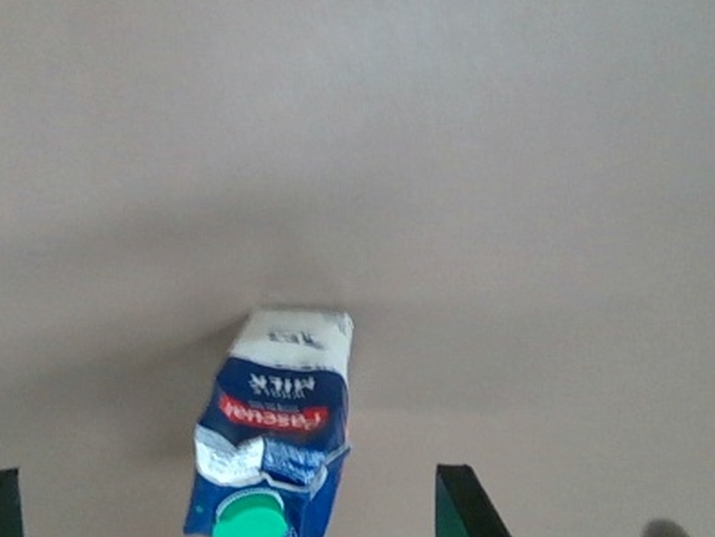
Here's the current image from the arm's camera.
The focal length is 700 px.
Input: Quick one: point (98, 33) or point (260, 485), which is farther out from the camera?
Output: Point (98, 33)
Input: Distance between point (532, 430) and point (2, 419) please
Output: Approximately 39.0 cm
Input: Does point (6, 416) fall at a range of less than 20 cm from the camera? True or false?
Output: False
